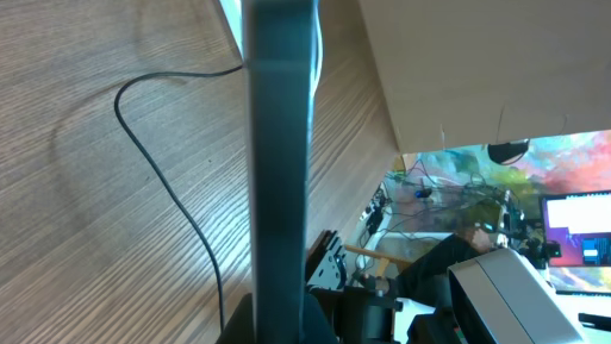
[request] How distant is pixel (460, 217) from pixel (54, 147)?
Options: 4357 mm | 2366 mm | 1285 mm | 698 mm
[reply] 2366 mm
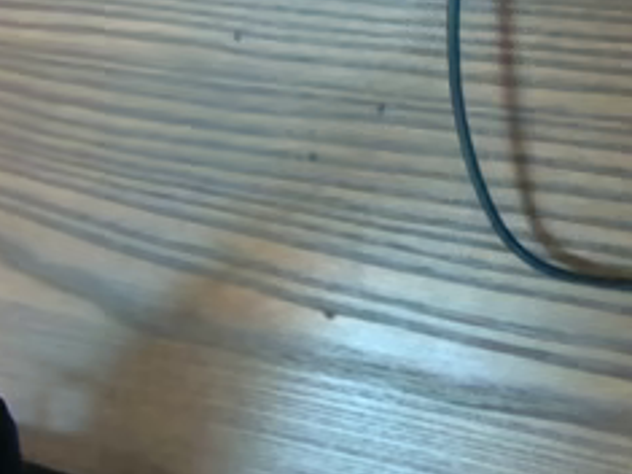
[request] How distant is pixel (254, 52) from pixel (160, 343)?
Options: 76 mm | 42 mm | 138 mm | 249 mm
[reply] 138 mm
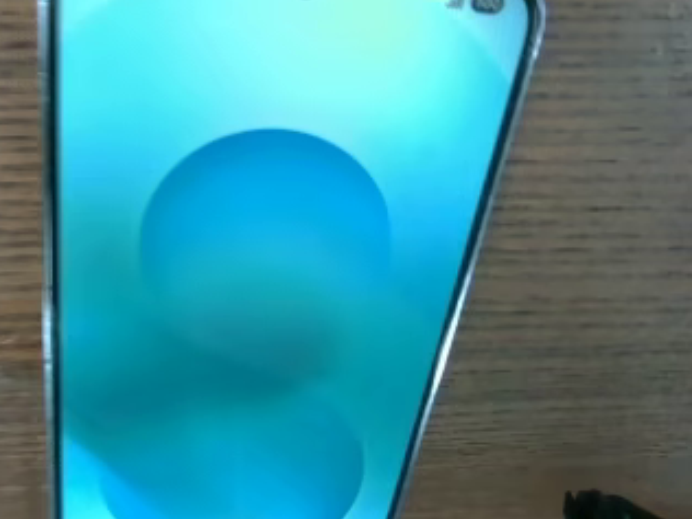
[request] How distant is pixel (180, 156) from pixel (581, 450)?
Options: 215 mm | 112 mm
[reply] 112 mm
